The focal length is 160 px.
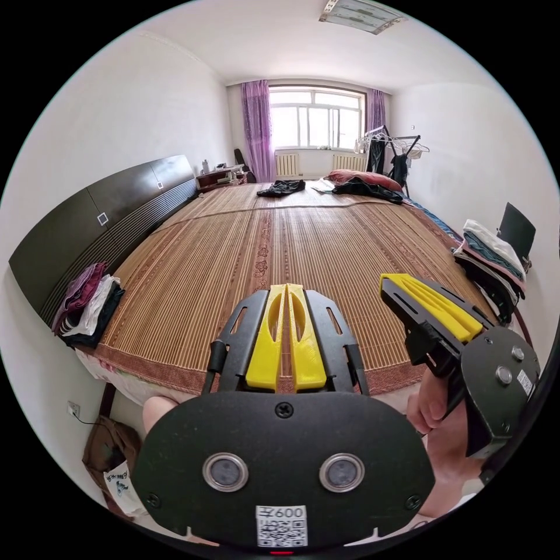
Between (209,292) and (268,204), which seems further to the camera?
(268,204)

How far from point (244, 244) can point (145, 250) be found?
1.17 metres

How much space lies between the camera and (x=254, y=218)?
149.2 centimetres

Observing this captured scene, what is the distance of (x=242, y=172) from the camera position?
398.7cm

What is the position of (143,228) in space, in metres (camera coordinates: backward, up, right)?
(-1.666, 0.755, -1.891)

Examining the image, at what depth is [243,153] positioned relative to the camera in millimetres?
5338

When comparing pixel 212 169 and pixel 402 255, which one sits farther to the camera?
pixel 212 169

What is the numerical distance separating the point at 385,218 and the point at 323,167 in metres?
6.21

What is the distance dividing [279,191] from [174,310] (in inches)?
76.15

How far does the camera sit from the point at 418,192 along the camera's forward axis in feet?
12.70

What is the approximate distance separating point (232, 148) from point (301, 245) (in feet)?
22.69

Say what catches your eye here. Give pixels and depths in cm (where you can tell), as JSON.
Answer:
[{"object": "white garment", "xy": [493, 236]}, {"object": "bed", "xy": [303, 245], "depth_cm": 110.5}]

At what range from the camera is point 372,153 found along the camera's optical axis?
3.58 m

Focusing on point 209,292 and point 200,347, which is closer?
point 200,347

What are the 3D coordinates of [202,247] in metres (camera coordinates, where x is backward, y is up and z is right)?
(-1.210, 0.304, -0.650)

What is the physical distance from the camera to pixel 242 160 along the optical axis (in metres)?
5.53

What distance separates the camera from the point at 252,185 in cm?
266.9

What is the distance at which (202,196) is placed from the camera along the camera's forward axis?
2682 millimetres
